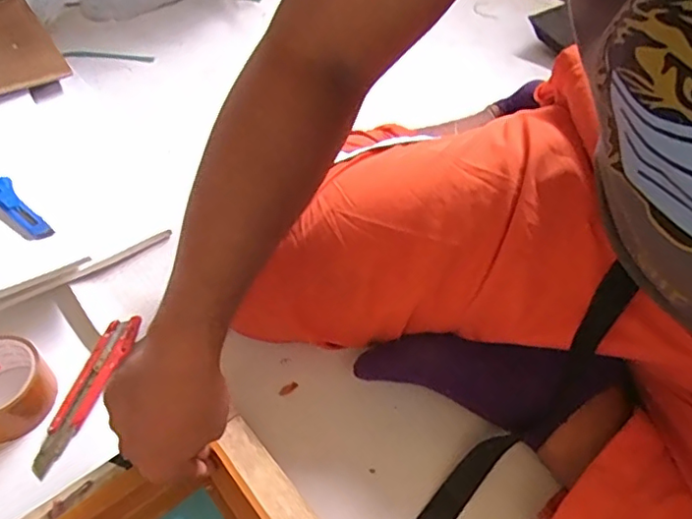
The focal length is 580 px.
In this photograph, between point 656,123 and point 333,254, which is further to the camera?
point 333,254

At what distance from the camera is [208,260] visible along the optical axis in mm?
394

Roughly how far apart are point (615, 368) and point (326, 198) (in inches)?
11.24

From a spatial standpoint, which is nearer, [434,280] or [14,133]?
[434,280]

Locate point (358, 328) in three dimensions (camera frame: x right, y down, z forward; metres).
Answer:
(0.011, 0.063, 0.521)

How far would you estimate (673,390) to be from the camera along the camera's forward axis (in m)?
0.437

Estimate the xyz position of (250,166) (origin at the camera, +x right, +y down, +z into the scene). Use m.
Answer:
(-0.065, -0.063, 0.387)

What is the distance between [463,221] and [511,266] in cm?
5.4

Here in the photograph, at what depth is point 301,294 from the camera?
0.501m

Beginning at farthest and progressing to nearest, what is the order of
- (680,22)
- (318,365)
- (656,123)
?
(318,365) → (656,123) → (680,22)

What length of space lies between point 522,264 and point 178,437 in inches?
11.83

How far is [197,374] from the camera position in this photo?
407 mm

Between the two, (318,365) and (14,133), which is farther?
(14,133)

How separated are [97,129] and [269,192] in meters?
0.575

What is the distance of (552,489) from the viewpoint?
1.648 feet

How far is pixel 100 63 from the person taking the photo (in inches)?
35.58

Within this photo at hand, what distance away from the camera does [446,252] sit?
482 millimetres

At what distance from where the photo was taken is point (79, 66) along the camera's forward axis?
2.893 feet

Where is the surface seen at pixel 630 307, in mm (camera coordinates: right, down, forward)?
(217, 36, 447)

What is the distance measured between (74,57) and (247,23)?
293 millimetres

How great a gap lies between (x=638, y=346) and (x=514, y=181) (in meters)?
0.158

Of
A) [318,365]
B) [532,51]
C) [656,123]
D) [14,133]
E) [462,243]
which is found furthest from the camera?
[532,51]

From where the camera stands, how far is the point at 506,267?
47.8cm
